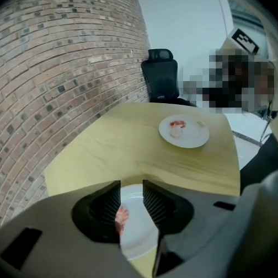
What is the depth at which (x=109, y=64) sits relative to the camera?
527 mm

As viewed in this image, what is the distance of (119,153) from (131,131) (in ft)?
0.325

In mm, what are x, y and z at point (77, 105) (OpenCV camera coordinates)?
(-410, -228, 451)

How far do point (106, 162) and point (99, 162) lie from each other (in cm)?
2.5

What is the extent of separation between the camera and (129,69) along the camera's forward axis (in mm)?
722

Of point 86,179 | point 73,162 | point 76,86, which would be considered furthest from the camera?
point 76,86

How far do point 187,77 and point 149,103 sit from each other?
1.129m

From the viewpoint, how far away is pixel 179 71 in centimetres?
98.9

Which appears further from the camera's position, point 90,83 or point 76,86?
point 90,83

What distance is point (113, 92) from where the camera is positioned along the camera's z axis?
669mm

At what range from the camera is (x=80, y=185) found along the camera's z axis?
17.7 cm

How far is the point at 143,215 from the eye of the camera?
117 mm

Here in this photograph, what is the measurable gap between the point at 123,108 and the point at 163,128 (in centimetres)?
31.1

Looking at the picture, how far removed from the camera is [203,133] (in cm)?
21.2

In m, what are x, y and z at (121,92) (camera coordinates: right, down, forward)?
(-0.170, -0.459, 0.738)

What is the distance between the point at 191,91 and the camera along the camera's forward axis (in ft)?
3.570

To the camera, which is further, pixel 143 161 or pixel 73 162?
pixel 73 162
